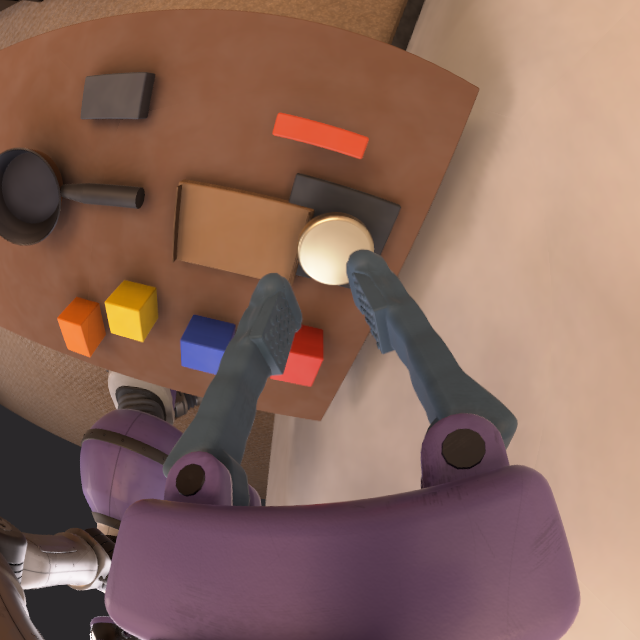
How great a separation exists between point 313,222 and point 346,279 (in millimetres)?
59

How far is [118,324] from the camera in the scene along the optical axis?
0.28 m

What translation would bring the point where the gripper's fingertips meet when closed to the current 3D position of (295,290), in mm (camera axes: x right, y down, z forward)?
(-28, -18, 181)

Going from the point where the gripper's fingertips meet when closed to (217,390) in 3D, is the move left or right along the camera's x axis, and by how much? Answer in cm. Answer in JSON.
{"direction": "left", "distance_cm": 3.4}

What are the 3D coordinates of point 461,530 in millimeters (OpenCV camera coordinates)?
(20, 29, 31)

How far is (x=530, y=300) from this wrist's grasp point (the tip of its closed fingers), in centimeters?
15.6

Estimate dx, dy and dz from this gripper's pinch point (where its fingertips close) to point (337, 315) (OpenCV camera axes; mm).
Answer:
(19, 9, 202)

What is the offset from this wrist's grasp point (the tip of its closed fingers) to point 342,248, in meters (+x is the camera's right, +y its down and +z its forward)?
(0.017, -0.045, 0.105)

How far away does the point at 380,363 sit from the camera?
16.60 inches

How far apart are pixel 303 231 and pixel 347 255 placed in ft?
0.14

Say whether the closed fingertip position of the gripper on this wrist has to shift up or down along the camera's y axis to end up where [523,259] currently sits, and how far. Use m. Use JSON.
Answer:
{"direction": "up", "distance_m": 0.033}

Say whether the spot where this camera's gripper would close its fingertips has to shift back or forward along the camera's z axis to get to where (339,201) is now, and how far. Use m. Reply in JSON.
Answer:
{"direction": "forward", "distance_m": 0.114}

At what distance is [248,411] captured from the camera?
94mm

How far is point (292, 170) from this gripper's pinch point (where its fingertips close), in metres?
0.16

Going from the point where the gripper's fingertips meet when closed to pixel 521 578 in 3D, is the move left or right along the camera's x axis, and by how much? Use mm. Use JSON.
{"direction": "right", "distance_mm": 25}

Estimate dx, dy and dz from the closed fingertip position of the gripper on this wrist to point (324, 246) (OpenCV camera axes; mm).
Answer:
(2, -47, 104)

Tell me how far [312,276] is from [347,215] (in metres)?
0.06

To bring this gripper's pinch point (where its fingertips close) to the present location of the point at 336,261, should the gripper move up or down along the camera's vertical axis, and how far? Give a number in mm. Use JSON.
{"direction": "up", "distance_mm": 36}

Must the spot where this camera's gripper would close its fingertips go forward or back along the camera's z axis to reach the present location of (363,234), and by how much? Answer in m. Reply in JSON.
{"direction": "forward", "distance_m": 0.097}

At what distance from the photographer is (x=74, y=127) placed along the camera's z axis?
0.605 ft
